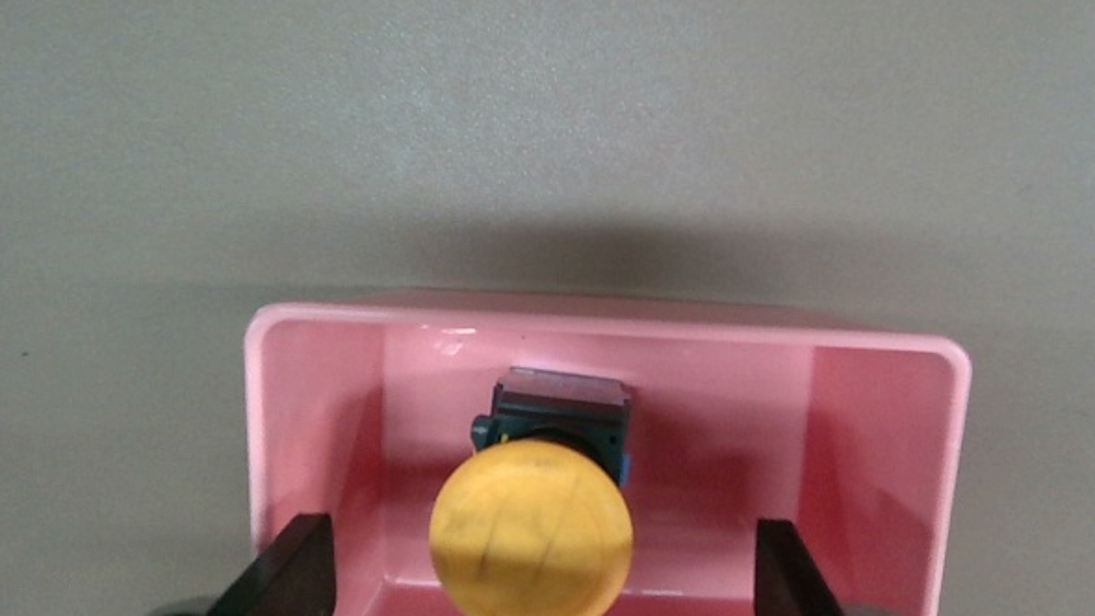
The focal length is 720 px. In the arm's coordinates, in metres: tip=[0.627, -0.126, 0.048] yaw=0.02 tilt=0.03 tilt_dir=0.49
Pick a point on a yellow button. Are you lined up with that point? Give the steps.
Yellow button: at (533, 544)
Where the gripper would land: (551, 537)
Gap right in the image ~ -0.002 m
Gap up in the image ~ 0.013 m
Image right, in the arm's axes = (cos(yaw), sin(yaw)) = (cos(0.02), sin(0.02)) = (1.000, 0.020)
Image up, in the arm's axes = (-sin(yaw), cos(yaw)) = (-0.020, 1.000)
Move = gap right * image right + gap up * image up = -0.002 * (1.000, 0.020) + 0.013 * (-0.020, 1.000) = (-0.002, 0.013) m
Goal = tip + move = (0.627, -0.126) + (-0.002, 0.013) = (0.625, -0.113) m
Length of the move = sqrt((-0.002)**2 + 0.013**2) = 0.013 m
Lined up (within 0.02 m)? 0.013 < 0.02, so yes
